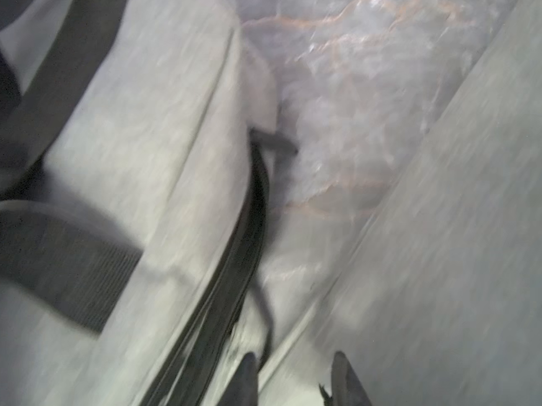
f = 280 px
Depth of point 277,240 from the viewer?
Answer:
15.7 cm
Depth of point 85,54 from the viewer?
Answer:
12.9 cm
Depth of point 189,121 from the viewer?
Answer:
11.2 cm
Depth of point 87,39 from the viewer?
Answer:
12.9 cm
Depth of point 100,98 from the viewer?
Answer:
12.5 cm
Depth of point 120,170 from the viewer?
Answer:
11.7 cm
